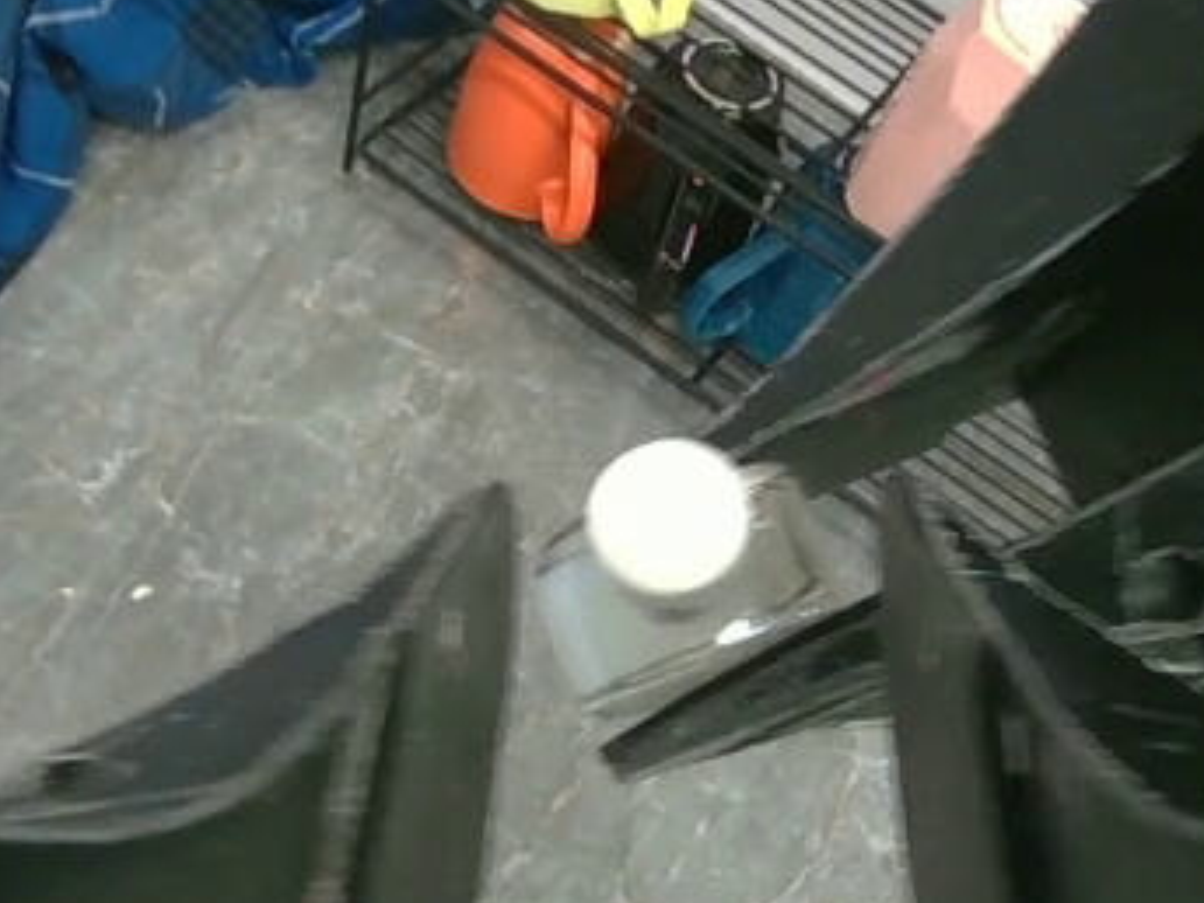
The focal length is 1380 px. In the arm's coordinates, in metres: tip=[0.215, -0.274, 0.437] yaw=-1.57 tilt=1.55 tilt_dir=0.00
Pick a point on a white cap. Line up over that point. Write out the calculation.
White cap: pixel (666, 512)
Going straight down, the gripper lands at: (697, 512)
Gap right in the image ≈ -0.007 m
Gap up in the image ≈ -0.009 m
Image right, in the arm's axes = (cos(yaw), sin(yaw)) = (cos(-1.57), sin(-1.57)) = (0.001, -1.000)
Image up, in the arm's axes = (-sin(yaw), cos(yaw)) = (1.000, 0.001)
Move = gap right × image right + gap up × image up = -0.007 × (0.001, -1.000) + (-0.009) × (1.000, 0.001) = (-0.009, 0.007) m
Goal = tip + move = (0.215, -0.274) + (-0.009, 0.007) = (0.206, -0.267) m
Distance to move = √((-0.009)² + 0.007²) = 0.011 m
Lined up before moving (within 0.02 m)? 0.011 < 0.02, so yes
